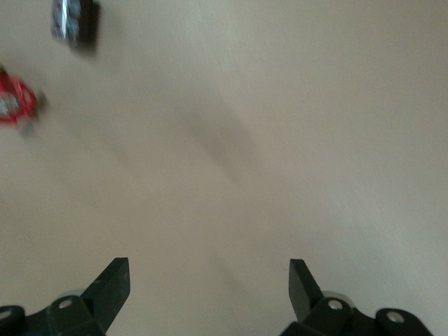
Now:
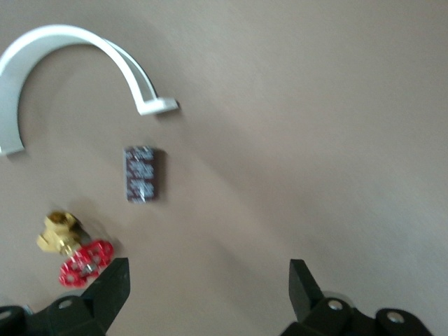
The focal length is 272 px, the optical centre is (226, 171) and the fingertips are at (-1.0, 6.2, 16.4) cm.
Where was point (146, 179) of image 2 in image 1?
[72, 13]
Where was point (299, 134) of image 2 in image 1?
out of view
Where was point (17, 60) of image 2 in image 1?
out of view
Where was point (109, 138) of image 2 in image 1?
out of view
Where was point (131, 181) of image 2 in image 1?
[55, 8]
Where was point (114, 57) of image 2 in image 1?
out of view
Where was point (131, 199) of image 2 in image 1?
[54, 31]
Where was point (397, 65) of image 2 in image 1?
out of view
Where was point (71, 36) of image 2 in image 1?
out of view
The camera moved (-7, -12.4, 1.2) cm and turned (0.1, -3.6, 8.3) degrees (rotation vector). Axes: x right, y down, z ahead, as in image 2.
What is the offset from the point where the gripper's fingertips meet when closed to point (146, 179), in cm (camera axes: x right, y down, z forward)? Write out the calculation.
Same point in image 1: (72, 13)
Lens distortion: small
Corrected for the turn = (72, 13) rotated by (-0.1, 3.6, -8.3) degrees = (74, 41)
Parallax in y = 41 - 179 = -138 px
Pixels from centre = 41 - 171 = -130 px
Depth = (focal length * move down - pixels from centre * move ahead) / parallax = (272 * (-12.4) - (-130) * 1.2) / (-138) = (-3372.8 - (-156)) / (-138) = -3216.8 / (-138) = 23.3 cm
Right of the camera = (x - centre x) * depth / focal length = (146 - 226) * 23.3 / 272 = -6.9 cm
Down from the camera = (y - centre y) * depth / focal length = (179 - 171) * 23.3 / 272 = 0.7 cm
From the fingertips = (right, down, depth) - fingertips = (-6.9, 0.7, 23.3) - (-1.0, 6.2, 16.4) = (-5.9, -5.5, 6.9) cm
If I closed now, would that point be between the fingertips? no
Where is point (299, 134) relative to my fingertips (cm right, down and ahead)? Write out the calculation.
Same point in image 1: out of view, so can't triangulate
Depth by eye: about 22.8 cm
Right of the camera = (x - centre x) * depth / focal length = (299 - 226) * 22.8 / 272 = 6.1 cm
Down from the camera = (y - centre y) * depth / focal length = (134 - 171) * 22.8 / 272 = -3.1 cm
From the fingertips = (right, down, depth) - fingertips = (6.1, -3.1, 22.8) - (-1.0, 6.2, 16.4) = (7.1, -9.3, 6.4) cm
If I closed now, would that point be between the fingertips? no
